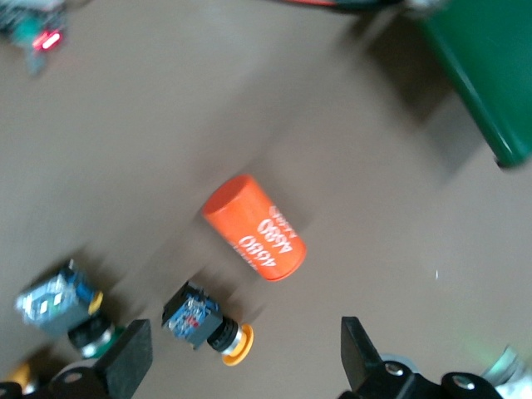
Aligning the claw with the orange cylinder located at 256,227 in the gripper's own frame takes 0.1 cm right and 3.8 cm up.
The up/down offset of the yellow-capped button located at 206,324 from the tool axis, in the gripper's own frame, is 4.8 cm down.
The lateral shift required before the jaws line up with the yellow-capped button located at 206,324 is 4.2 cm left.
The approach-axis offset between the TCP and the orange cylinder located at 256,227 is 7.7 cm.
